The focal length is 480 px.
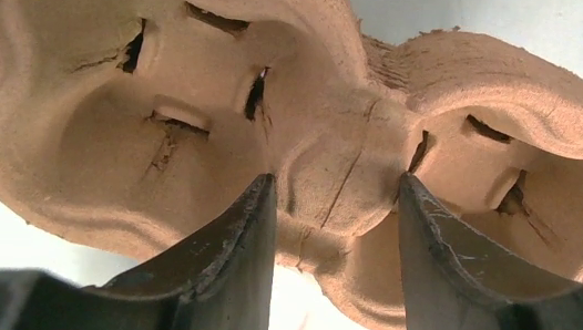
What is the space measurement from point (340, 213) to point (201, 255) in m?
0.07

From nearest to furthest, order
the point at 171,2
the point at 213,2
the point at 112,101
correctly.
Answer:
the point at 213,2 < the point at 171,2 < the point at 112,101

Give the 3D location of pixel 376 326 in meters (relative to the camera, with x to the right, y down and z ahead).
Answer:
(0.031, 0.058, 0.173)

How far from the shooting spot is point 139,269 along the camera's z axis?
0.268 feet

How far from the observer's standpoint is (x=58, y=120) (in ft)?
0.52

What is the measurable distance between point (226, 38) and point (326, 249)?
79mm

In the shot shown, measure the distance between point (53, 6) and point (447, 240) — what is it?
12.1 cm

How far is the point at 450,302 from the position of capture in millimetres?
71

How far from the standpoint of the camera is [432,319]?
0.09 metres

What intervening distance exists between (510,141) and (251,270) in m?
0.13

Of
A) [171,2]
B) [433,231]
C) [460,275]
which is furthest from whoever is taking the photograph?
[171,2]

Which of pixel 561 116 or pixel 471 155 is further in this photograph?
pixel 471 155

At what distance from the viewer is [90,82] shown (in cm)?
16.1

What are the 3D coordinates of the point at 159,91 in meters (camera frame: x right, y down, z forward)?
(-0.048, -0.027, 0.179)

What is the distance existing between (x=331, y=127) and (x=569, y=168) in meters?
0.10

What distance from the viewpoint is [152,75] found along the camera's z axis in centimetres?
17.5

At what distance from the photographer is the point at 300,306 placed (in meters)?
0.28

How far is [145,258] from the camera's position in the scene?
162mm

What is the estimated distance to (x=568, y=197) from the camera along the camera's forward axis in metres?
0.17

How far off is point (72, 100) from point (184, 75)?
0.121ft

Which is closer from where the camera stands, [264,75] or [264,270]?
[264,270]

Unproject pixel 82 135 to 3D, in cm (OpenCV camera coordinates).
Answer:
(-7.0, -1.0, 16.9)

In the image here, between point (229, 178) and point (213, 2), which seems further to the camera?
point (229, 178)
